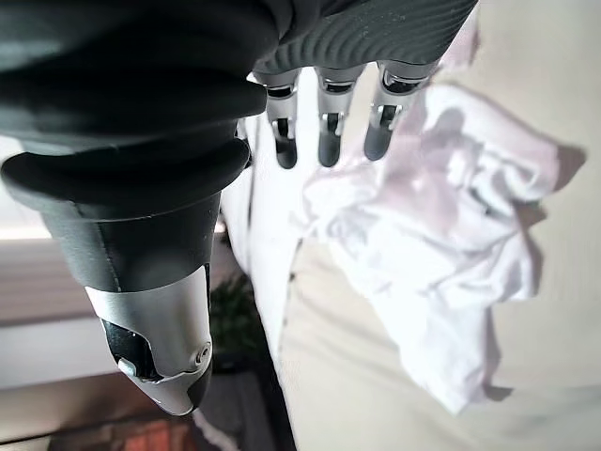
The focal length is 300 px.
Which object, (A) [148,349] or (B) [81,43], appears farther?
(A) [148,349]

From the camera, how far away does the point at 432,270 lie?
0.250 meters

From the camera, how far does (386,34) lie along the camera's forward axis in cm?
8.2

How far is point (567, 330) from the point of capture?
0.218 m

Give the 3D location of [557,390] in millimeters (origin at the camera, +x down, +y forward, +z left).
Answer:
(121, 240, -220)

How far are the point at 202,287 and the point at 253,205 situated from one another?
100.7cm

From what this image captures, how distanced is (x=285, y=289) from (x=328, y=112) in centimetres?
60.2

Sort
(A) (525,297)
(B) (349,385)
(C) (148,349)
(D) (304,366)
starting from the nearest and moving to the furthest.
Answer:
(C) (148,349), (A) (525,297), (B) (349,385), (D) (304,366)

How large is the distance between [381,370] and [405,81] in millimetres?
369

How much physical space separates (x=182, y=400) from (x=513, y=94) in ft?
0.921

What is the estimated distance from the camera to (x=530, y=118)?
209mm

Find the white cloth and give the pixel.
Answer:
(440,255)

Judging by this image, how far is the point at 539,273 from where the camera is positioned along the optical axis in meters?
0.218

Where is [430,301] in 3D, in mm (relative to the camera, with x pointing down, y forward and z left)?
(54, 272, -131)

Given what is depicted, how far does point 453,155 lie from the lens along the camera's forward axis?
0.246 m

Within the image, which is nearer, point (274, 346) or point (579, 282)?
point (579, 282)

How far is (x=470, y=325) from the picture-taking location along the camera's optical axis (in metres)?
0.260

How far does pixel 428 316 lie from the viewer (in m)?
0.280
